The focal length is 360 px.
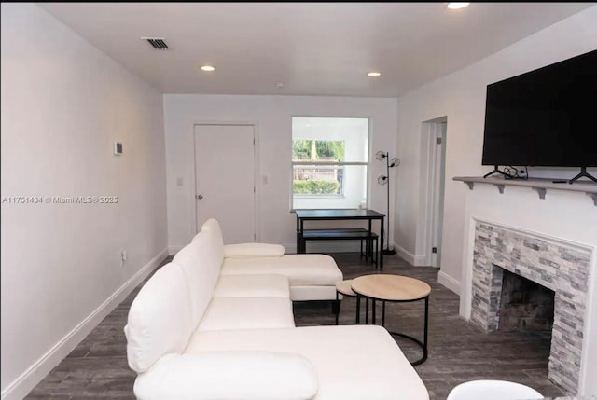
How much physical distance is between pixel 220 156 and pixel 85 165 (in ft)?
8.41

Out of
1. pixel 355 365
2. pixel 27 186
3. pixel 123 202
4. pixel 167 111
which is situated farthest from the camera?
pixel 167 111

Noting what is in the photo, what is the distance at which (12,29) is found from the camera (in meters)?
1.46

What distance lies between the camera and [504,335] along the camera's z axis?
2.83 metres

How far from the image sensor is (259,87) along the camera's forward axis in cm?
450

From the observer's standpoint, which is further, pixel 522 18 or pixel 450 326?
pixel 450 326

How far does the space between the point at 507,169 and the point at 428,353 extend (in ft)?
5.24

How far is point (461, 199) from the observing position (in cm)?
370

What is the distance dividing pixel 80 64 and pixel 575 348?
375 cm

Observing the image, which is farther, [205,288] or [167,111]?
[167,111]

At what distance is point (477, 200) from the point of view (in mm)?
3061

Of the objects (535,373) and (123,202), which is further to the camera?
(123,202)

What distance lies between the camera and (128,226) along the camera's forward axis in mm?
3639

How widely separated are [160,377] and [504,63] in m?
3.28

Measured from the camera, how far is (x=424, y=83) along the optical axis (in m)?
4.31

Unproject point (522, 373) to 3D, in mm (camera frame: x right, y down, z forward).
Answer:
(1432, 1107, 2320)

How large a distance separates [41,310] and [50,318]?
5.5 inches

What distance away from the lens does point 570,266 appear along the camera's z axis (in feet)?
6.98

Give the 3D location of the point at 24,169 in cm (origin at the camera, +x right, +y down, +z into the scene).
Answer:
(-152, -17, 201)

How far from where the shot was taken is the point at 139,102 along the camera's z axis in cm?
403

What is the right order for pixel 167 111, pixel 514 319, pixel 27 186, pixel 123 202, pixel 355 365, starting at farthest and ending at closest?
pixel 167 111 → pixel 123 202 → pixel 514 319 → pixel 27 186 → pixel 355 365

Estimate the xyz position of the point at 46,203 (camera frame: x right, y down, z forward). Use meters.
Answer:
(-1.55, 0.02, 2.23)

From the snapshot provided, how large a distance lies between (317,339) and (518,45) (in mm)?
2698
